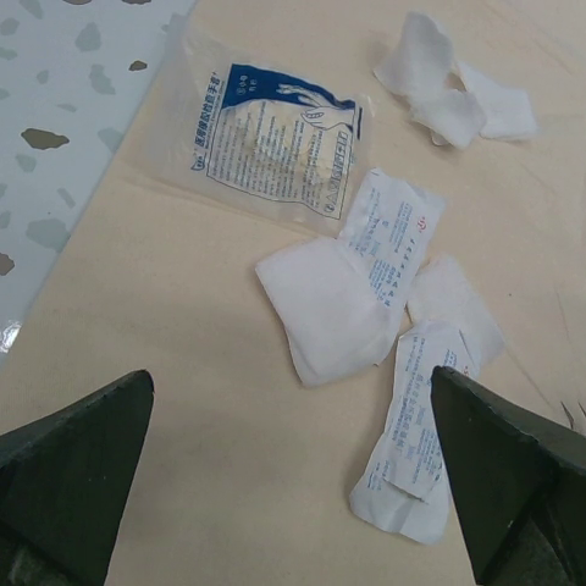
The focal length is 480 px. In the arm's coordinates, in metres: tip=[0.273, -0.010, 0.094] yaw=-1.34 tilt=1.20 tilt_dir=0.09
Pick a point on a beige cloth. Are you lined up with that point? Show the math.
Beige cloth: pixel (580, 256)
Going straight down, the gripper lands at: (236, 403)
Error right in the image ≈ 0.242 m
Error up in the image ≈ 0.113 m
Image right, in the arm's axes = (cos(yaw), sin(yaw)) = (cos(-1.34), sin(-1.34)) = (0.229, -0.973)
Image up, in the arm's axes = (-sin(yaw), cos(yaw)) = (0.973, 0.229)
Move = error right × image right + error up × image up = 0.242 × (0.229, -0.973) + 0.113 × (0.973, 0.229) = (0.165, -0.210) m
Goal = tip + move = (0.273, -0.010) + (0.165, -0.210) = (0.438, -0.220) m
Distance to move = √(0.165² + (-0.210)²) = 0.267 m
Lined up (within 0.02 m)? 0.267 ≥ 0.02, so no
